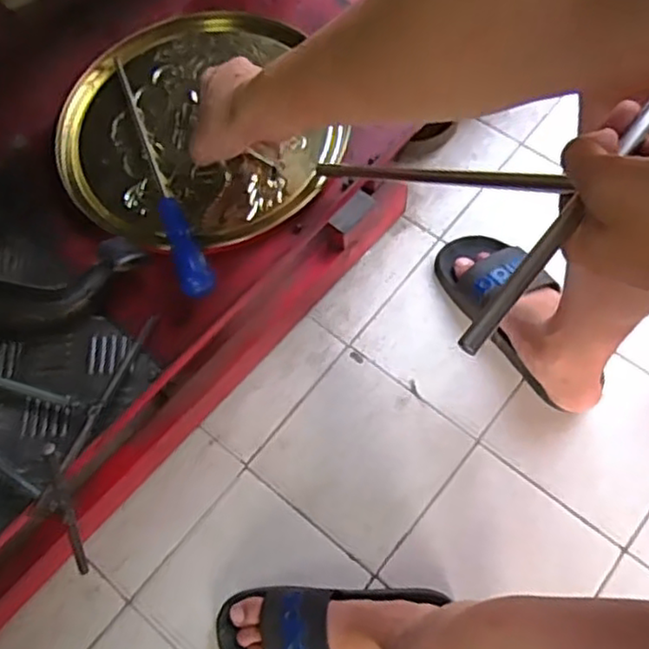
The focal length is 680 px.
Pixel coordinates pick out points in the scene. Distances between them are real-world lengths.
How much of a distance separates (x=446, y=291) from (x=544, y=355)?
0.177 metres

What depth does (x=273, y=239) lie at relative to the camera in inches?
22.45

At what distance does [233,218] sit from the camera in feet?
1.913

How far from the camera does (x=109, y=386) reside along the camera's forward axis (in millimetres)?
523

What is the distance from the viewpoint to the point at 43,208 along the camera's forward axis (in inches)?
23.76

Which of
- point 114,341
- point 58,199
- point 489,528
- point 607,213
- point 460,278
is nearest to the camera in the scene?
point 607,213

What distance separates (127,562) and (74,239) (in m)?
0.408

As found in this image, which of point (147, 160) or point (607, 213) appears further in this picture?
point (147, 160)

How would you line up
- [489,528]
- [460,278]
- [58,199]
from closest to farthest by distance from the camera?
[58,199], [489,528], [460,278]

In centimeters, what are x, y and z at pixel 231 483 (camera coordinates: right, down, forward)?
(-11.3, 19.3, 82.7)

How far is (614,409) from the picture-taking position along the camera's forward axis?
2.661 feet

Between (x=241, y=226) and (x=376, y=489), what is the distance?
388mm

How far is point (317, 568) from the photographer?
78.2 centimetres

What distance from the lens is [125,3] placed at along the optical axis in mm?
722

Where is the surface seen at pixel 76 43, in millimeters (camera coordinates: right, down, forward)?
(-247, -280, 681)

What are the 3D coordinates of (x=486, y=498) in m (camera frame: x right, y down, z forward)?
(0.190, 0.204, 0.800)

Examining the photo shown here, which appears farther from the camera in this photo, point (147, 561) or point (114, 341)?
point (147, 561)

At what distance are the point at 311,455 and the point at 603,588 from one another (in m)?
0.355

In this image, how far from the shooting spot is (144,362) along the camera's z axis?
1.764 feet

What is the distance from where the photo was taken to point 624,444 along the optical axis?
2.629 ft

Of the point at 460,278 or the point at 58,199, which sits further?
the point at 460,278

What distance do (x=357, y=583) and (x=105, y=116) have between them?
55.8cm

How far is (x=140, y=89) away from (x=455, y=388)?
49.4cm
